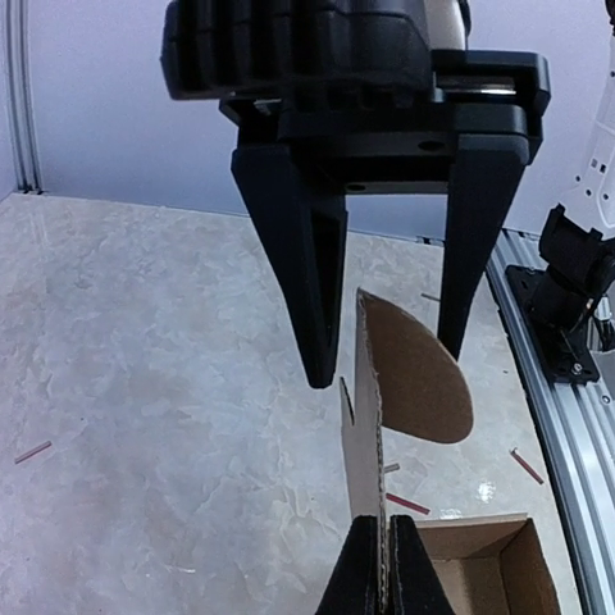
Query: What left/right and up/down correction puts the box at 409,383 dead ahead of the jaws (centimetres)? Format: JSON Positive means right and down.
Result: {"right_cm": 0.9, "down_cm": -0.7}
